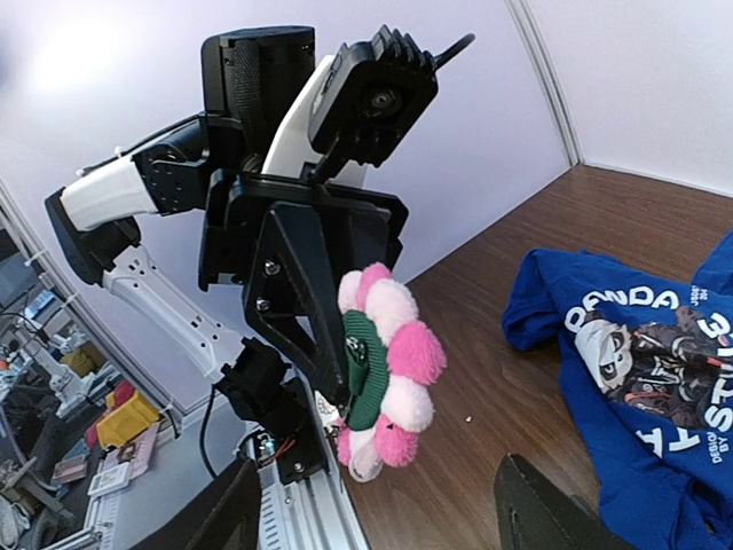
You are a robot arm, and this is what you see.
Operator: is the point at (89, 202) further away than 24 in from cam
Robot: No
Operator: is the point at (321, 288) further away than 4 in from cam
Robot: Yes
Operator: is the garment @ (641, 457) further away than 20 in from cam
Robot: No
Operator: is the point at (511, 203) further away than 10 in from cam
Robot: Yes
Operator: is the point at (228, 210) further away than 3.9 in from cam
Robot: Yes
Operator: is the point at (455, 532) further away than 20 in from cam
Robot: No
